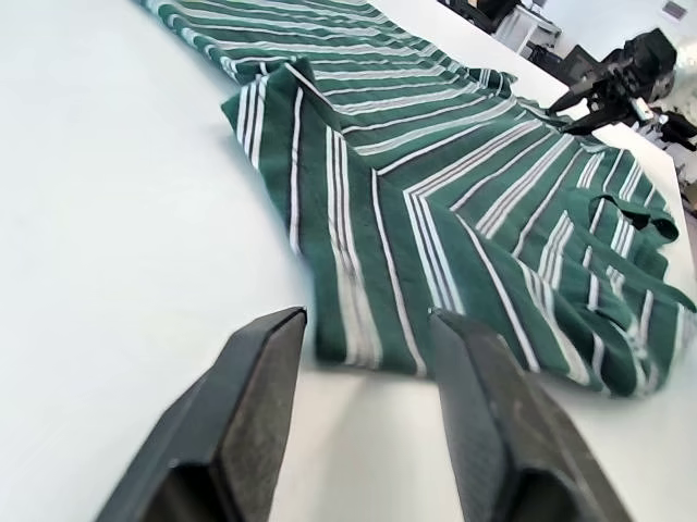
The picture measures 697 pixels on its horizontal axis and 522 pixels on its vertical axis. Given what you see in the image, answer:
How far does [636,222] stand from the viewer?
0.977 ft

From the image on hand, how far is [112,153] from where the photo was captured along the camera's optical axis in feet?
0.440

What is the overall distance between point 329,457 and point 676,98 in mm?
512

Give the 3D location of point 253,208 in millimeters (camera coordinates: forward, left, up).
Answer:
(144, 45, 33)

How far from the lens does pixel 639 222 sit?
29.9 centimetres

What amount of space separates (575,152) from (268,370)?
0.422 metres

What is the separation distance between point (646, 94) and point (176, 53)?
1.411 ft

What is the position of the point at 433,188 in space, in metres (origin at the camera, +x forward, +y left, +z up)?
(0.210, -0.050, 0.061)

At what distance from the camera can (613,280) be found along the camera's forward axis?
212mm

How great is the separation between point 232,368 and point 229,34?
266mm

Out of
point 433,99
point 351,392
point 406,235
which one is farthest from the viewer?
point 433,99

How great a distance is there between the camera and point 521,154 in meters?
0.303

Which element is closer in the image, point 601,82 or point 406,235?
point 406,235

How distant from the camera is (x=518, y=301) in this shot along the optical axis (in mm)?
156

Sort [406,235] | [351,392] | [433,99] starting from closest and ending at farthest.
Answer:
[351,392] < [406,235] < [433,99]

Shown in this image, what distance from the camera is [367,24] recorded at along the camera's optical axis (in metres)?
0.395

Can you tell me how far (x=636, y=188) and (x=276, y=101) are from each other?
0.383 meters

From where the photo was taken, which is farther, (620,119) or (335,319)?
(620,119)

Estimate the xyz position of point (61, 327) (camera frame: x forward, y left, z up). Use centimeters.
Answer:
(9.3, 8.3, -1.2)

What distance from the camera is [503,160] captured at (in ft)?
0.921

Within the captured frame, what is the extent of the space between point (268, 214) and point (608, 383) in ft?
0.584

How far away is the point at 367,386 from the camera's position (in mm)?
115
